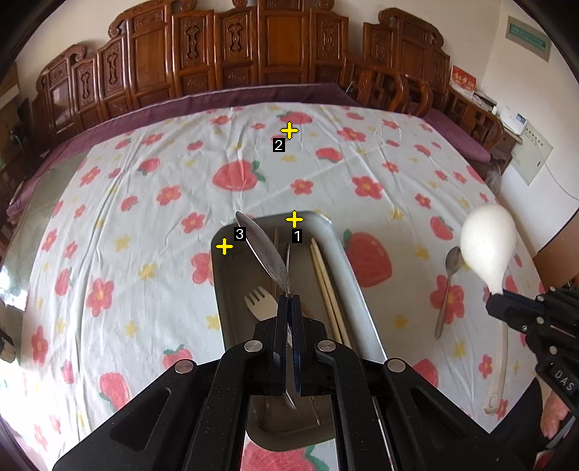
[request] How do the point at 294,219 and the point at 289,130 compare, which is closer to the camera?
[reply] The point at 294,219.
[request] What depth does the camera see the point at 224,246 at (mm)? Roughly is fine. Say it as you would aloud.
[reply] Two hundred twenty-three millimetres.
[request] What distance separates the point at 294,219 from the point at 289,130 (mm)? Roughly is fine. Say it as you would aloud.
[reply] Two hundred ninety-three millimetres.
